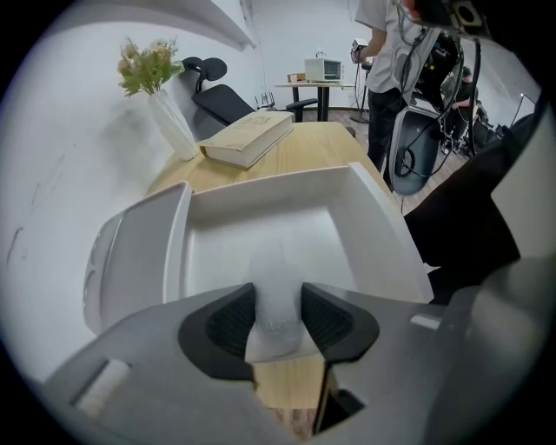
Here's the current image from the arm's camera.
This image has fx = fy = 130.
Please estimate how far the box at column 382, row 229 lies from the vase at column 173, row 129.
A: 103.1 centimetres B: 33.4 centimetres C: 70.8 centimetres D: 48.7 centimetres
D
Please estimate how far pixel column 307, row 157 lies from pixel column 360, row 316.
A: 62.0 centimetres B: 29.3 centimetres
B
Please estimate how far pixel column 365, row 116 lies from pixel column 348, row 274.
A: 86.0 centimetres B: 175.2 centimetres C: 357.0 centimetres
C
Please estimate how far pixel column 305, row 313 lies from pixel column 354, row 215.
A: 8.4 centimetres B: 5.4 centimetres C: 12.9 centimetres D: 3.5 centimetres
C
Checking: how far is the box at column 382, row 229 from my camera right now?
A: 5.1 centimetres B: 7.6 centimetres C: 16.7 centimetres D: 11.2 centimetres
D
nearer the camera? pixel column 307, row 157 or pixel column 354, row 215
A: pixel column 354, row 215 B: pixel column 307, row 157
A
